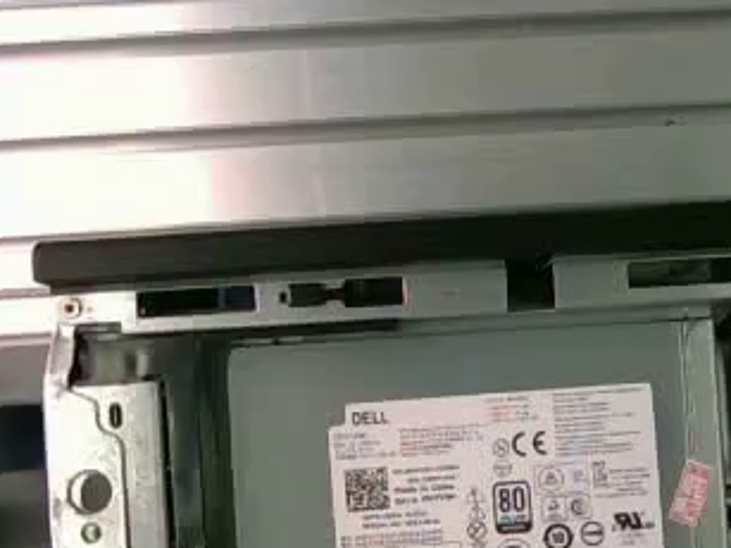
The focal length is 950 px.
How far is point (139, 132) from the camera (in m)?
0.381
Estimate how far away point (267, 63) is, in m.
0.383
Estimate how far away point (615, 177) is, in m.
0.385
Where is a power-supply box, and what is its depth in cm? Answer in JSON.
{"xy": [455, 499], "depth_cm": 22.3}
